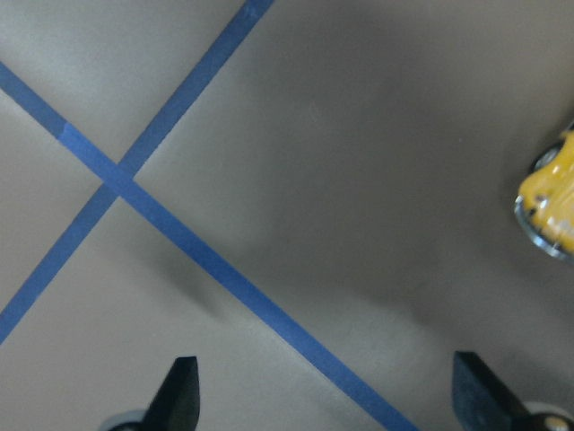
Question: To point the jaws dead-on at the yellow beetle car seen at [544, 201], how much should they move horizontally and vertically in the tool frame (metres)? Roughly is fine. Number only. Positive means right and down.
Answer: [0.09, -0.06]

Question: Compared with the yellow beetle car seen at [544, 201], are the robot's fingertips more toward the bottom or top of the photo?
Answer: bottom

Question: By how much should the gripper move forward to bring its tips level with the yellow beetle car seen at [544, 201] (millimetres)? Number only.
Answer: 9

